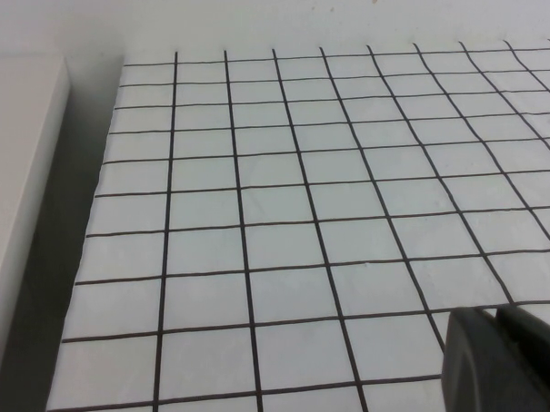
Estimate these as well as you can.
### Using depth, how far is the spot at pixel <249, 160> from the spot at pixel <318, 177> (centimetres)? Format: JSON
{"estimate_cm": 5.8}

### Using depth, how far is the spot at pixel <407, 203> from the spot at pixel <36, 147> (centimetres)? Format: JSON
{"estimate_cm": 30.3}

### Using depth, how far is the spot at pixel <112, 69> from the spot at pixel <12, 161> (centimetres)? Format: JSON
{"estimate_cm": 19.3}

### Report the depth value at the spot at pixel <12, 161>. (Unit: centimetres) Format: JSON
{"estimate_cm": 44.0}

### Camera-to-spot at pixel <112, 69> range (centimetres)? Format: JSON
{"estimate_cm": 59.3}

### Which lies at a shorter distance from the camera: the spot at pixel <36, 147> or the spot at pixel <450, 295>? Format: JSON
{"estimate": "spot at pixel <450, 295>"}

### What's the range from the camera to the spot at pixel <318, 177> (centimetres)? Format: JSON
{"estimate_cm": 41.5}

